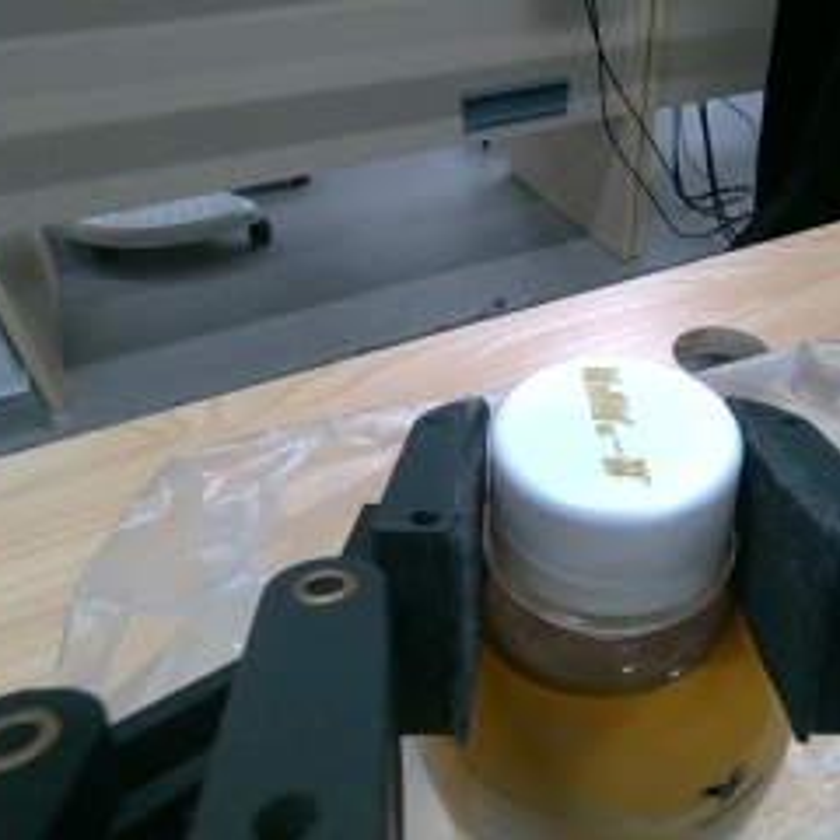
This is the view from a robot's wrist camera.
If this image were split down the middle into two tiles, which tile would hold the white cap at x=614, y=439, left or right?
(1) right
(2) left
(1) right
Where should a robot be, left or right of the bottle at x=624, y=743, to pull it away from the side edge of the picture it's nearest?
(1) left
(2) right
(1) left
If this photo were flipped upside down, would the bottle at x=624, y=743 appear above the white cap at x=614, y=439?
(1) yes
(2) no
(1) yes
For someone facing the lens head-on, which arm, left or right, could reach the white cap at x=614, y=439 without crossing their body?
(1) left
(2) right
(1) left
